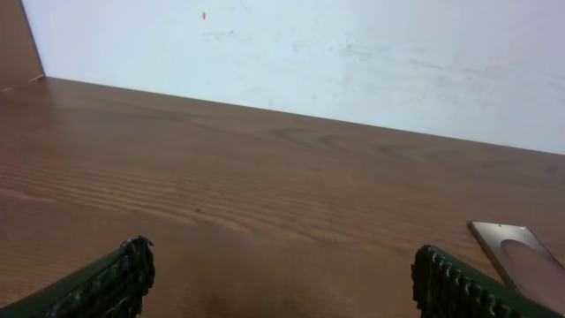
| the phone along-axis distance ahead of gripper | 16.3 cm |
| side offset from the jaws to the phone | right by 28.0 cm |
